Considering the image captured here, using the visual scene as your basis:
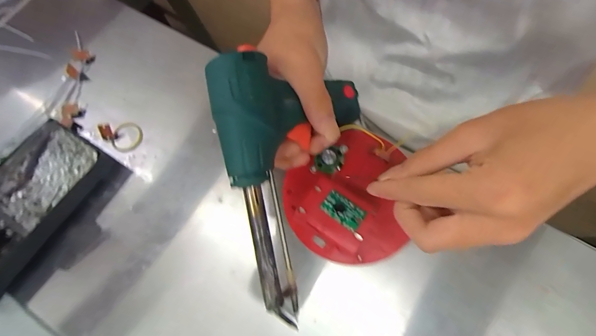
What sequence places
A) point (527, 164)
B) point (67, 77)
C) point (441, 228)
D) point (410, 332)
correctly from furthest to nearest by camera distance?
point (410, 332), point (67, 77), point (441, 228), point (527, 164)

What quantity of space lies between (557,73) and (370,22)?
0.202 meters

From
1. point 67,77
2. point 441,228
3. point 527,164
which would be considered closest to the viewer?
point 527,164

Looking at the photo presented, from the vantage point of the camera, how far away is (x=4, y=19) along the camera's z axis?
366 mm

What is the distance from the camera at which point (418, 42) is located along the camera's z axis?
32.0 centimetres

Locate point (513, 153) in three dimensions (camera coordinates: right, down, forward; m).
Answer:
(0.116, -0.008, 0.164)

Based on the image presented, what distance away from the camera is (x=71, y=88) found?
0.333 m

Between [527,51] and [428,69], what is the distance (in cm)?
9.1

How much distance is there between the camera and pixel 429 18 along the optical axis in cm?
29.5

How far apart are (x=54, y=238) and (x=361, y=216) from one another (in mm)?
278

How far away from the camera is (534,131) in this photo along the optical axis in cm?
16.6

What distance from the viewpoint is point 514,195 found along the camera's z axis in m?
0.153

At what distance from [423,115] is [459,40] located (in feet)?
0.314

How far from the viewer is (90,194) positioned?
11.41 inches

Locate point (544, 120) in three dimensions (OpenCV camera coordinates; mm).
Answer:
(136, -26, 168)

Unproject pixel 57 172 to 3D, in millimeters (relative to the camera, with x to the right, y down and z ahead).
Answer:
(-220, 4, 279)

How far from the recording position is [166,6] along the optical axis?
0.848 metres

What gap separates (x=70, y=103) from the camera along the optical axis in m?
0.327

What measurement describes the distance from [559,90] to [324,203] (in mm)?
294

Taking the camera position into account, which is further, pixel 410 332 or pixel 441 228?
pixel 410 332

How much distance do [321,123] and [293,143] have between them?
1.03 inches

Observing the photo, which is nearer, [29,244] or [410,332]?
[29,244]

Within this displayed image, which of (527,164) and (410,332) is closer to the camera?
(527,164)
